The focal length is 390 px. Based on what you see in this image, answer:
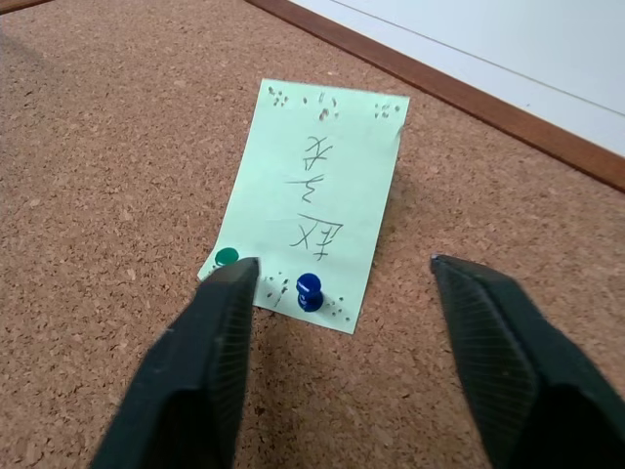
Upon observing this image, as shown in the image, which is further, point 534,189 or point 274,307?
point 534,189

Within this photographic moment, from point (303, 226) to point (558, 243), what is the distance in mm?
86

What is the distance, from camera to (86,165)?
0.15 m

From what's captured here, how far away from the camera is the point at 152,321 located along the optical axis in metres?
0.11

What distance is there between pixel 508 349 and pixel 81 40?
25.4 centimetres

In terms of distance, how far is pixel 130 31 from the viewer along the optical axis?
0.22m

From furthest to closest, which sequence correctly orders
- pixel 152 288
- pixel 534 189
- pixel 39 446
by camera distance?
pixel 534 189 → pixel 152 288 → pixel 39 446

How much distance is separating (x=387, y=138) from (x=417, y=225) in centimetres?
3.3

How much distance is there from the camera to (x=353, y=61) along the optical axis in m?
0.20

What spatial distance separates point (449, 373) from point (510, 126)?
0.12 m

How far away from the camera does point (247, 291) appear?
0.09 meters

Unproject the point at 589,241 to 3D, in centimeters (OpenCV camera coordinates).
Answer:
(9.5, 0.2, 12.8)

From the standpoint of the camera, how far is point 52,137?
6.34 inches

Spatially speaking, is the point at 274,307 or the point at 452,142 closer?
the point at 274,307

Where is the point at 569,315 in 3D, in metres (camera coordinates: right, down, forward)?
(0.077, 0.024, 0.112)

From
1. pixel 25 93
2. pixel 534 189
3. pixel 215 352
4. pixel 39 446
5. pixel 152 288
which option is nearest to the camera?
pixel 215 352

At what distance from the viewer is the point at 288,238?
0.12 m

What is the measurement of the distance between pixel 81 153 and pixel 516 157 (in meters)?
0.18

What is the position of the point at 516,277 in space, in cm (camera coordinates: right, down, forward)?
(6.6, 1.3, 12.0)

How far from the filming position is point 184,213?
135mm

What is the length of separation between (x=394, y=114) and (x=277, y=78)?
9.4 cm

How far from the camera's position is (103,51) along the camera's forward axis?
206mm

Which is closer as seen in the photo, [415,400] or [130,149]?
[415,400]
